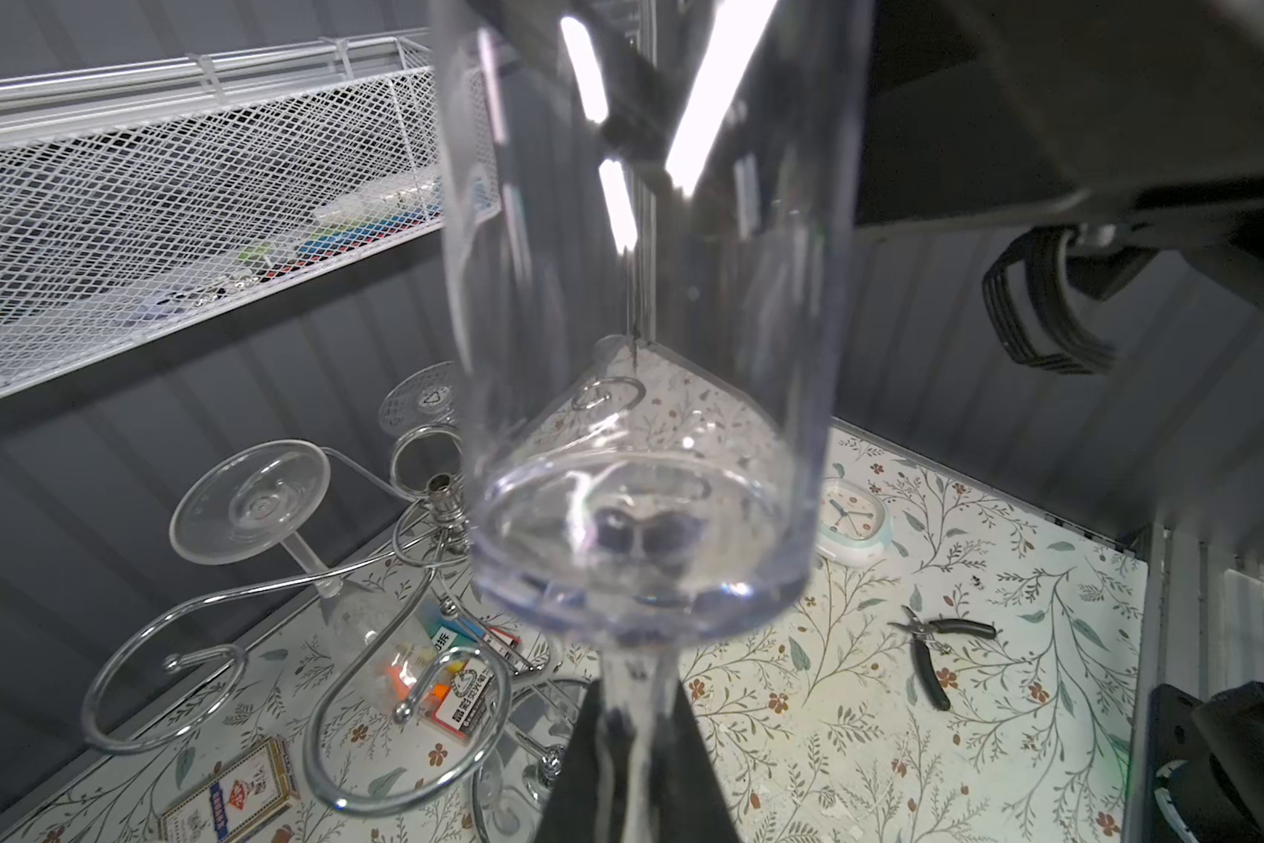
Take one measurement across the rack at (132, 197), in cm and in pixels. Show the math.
True size ≈ 17.7 cm
Edges: (149, 62), (184, 326)
Apparent size = √((184 - 149)² + (326 - 62)²) = 266 px
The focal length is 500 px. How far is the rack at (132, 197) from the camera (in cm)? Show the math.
Depth = focal length × true size / apparent size = 500 × 17.7 / 266 = 33.3 cm
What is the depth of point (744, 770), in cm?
43.3
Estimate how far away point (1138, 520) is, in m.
0.602
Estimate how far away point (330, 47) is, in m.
0.407
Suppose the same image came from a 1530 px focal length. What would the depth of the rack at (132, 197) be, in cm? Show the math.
Depth = focal length × true size / apparent size = 1530 × 17.7 / 266 = 101.8 cm
